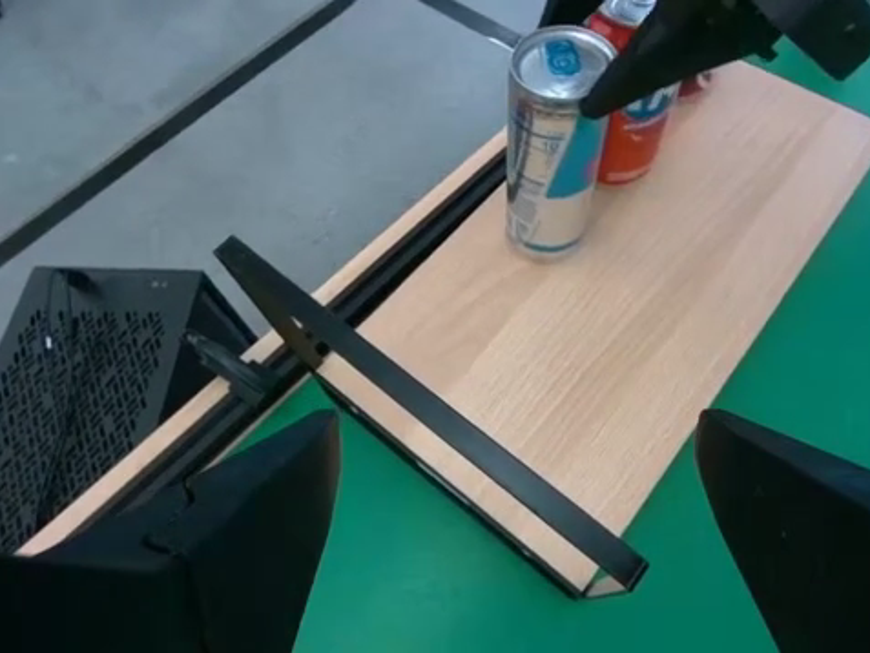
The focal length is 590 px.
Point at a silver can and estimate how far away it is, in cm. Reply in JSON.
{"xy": [562, 55], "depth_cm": 29.9}
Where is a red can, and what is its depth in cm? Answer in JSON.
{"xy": [635, 126], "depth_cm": 37.3}
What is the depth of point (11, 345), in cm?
75.5
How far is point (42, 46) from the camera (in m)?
1.976
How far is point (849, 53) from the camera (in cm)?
21.7
